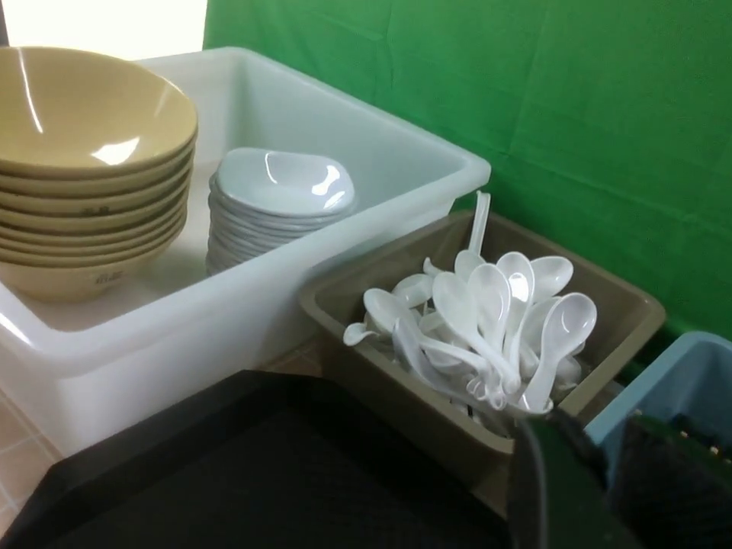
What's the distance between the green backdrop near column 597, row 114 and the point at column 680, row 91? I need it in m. 0.075
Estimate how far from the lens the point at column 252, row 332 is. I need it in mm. 560
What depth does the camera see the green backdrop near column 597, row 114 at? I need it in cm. 66.0
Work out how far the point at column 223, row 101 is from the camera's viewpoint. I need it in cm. 89.9
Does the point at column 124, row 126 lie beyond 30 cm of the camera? Yes
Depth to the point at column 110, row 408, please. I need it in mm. 476
